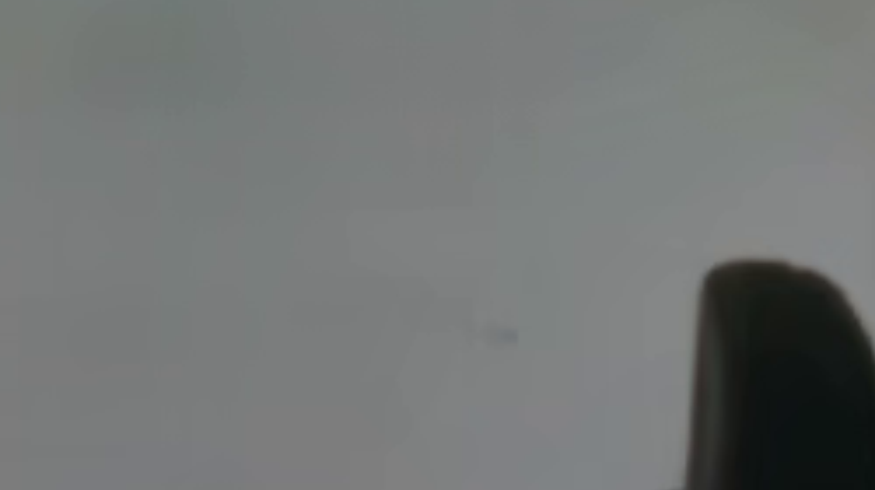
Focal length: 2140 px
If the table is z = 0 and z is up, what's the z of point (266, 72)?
0 mm

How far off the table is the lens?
473 mm

